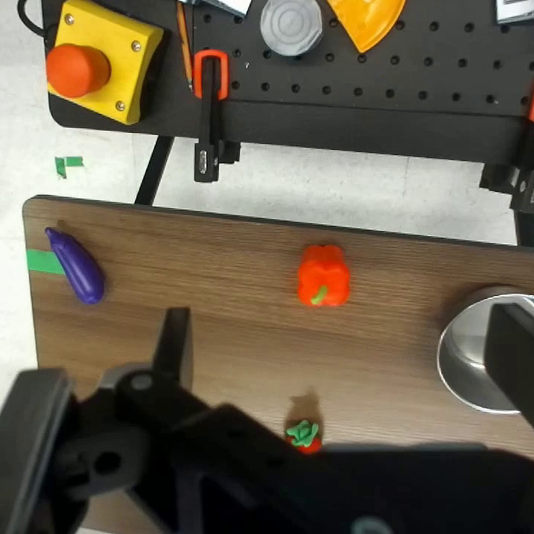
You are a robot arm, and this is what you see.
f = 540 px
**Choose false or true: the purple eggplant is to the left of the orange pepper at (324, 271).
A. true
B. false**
A. true

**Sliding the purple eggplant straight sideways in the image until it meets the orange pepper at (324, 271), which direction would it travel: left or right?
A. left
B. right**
B. right

